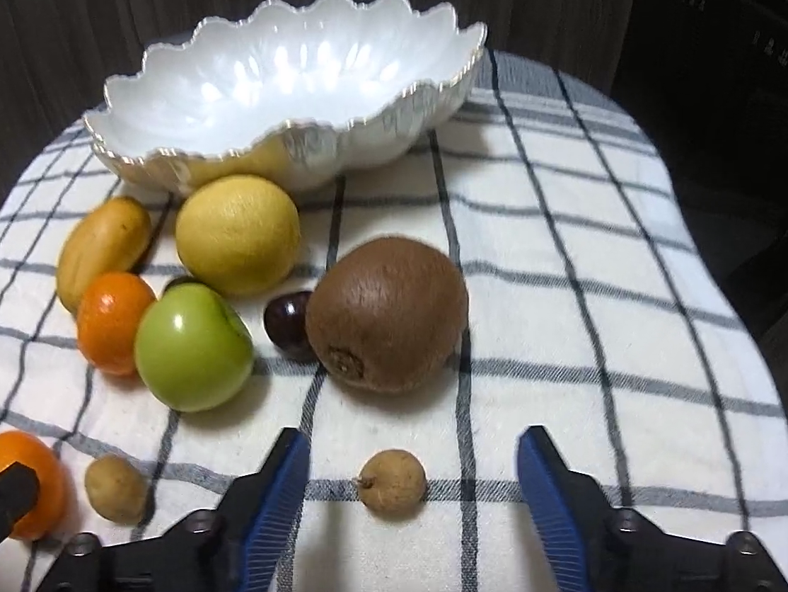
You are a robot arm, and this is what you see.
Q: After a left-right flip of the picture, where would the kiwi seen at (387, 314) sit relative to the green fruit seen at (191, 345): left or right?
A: left
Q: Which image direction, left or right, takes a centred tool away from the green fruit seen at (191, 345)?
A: right
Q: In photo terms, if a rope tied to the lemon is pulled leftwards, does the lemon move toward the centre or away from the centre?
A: away from the centre
